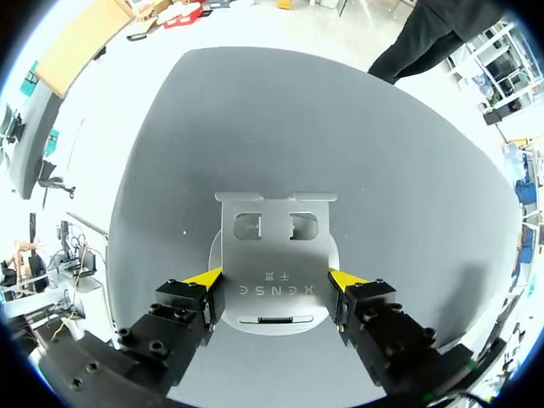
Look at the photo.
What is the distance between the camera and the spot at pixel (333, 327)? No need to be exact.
17 centimeters
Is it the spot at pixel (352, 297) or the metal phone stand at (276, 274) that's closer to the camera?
the spot at pixel (352, 297)
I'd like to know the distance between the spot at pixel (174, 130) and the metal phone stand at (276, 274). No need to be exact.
18 centimeters
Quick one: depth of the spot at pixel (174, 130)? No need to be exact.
18 centimeters
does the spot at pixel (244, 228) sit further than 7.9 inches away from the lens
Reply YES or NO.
NO
